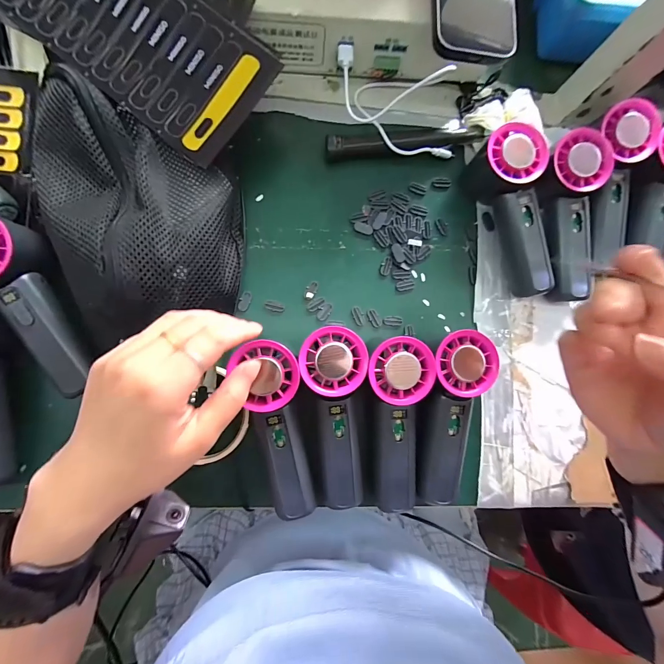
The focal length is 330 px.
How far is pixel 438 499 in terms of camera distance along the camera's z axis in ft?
0.964

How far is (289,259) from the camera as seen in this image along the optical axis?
32.3cm

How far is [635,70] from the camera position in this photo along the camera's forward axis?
0.292 metres

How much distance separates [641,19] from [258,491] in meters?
0.523

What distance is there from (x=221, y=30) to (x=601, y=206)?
1.261 feet

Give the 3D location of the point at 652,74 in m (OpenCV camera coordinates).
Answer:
(0.290, -0.233, 0.295)

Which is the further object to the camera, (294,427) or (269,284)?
(269,284)

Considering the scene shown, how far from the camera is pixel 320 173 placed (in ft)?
1.095

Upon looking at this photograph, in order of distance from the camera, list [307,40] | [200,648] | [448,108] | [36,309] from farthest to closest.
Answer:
[448,108], [307,40], [36,309], [200,648]

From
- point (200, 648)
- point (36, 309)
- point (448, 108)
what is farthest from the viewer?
point (448, 108)

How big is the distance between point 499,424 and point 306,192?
308mm

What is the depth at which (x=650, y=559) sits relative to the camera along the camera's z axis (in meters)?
0.193

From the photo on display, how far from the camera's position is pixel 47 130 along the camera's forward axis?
271 mm

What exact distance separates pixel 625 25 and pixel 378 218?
0.267m

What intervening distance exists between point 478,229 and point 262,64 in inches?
9.90

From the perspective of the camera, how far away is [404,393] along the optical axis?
0.278 m

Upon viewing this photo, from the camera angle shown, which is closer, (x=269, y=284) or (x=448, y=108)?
(x=269, y=284)

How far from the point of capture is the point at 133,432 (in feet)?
0.530

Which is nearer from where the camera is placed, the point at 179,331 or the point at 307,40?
the point at 179,331

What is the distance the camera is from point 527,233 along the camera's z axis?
1.020 feet

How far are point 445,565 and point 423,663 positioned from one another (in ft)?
0.713

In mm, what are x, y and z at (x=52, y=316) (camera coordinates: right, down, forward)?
(-226, -12, 263)

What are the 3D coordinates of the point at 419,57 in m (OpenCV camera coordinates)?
(0.087, -0.274, 0.325)
